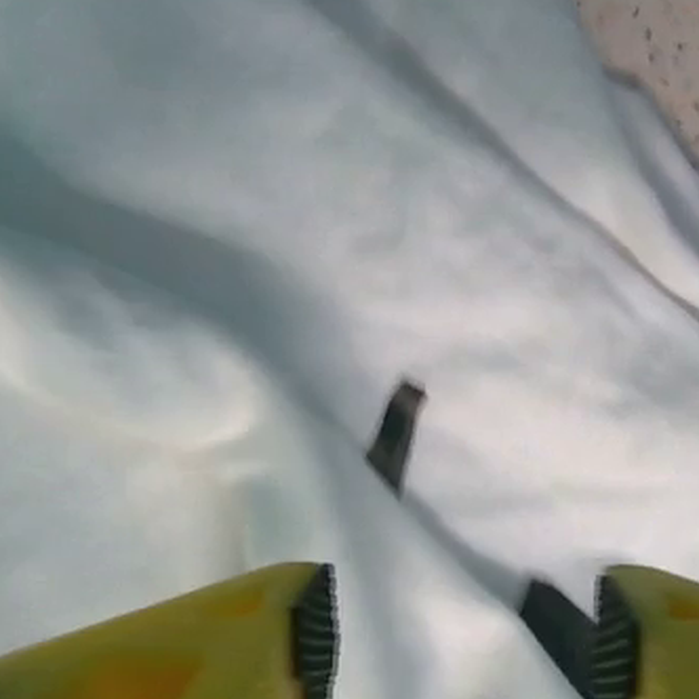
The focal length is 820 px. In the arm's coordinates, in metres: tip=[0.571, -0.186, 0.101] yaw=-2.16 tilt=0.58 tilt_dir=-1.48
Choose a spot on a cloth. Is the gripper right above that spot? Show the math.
Cloth: at (205, 121)
Spot straight below the gripper: (282, 431)
Gap right in the picture ≈ -0.013 m
Gap up in the picture ≈ 0.061 m
Picture right, in the arm's axes = (cos(yaw), sin(yaw)) = (cos(-2.16), sin(-2.16)) = (-0.556, -0.831)
Picture up, in the arm's axes = (-sin(yaw), cos(yaw)) = (0.831, -0.556)
Move = gap right × picture right + gap up × picture up = -0.013 × (-0.556, -0.831) + 0.061 × (0.831, -0.556) = (0.058, -0.023) m
Goal = tip + move = (0.571, -0.186) + (0.058, -0.023) = (0.629, -0.209) m
Length of the move = √(0.058² + (-0.023)²) = 0.062 m
Lined up (within 0.02 m)? 0.062 ≥ 0.02, so no
